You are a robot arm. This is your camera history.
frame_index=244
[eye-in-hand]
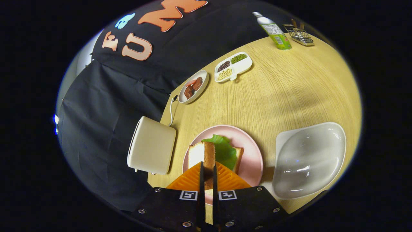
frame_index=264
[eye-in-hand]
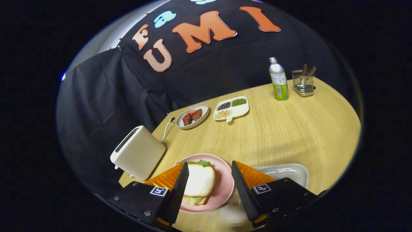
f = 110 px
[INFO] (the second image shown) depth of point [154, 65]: 73.5 cm
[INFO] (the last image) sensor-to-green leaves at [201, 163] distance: 25.8 cm
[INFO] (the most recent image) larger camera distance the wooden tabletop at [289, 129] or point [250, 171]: the wooden tabletop at [289, 129]
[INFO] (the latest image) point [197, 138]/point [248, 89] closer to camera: point [197, 138]
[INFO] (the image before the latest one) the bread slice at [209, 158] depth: 13.7 cm
